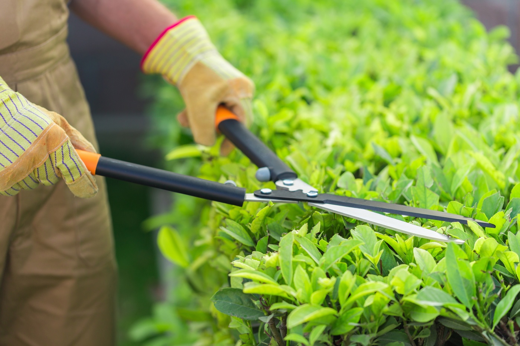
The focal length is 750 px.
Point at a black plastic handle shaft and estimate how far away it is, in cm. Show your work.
Pixel: (170, 181)
Edge pixels: (97, 164), (244, 197)
Size in the image = √((244 − 97)² + (197 − 164)²) = 151 px
Real size ≈ 17.9 cm
Depth = focal length × real size / size in the image = 750 × 17.9 / 151 = 88.9 cm
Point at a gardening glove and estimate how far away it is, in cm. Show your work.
Pixel: (199, 78)
Edge pixels: (167, 28), (231, 148)
Size in the image = √((231 − 167)² + (148 − 28)²) = 136 px
Real size ≈ 20.5 cm
Depth = focal length × real size / size in the image = 750 × 20.5 / 136 = 113.1 cm
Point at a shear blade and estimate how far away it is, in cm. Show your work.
Pixel: (386, 221)
Edge pixels: (309, 203), (462, 242)
Size in the image = √((462 − 309)² + (242 − 203)²) = 158 px
Real size ≈ 18.0 cm
Depth = focal length × real size / size in the image = 750 × 18.0 / 158 = 85.4 cm
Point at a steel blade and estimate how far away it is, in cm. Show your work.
Pixel: (371, 205)
Edge pixels: (254, 193), (494, 226)
Size in the image = √((494 − 254)² + (226 − 193)²) = 242 px
Real size ≈ 28.1 cm
Depth = focal length × real size / size in the image = 750 × 28.1 / 242 = 87.1 cm
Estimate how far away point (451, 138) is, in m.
1.120
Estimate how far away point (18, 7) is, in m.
0.957
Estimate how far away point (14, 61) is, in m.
0.982
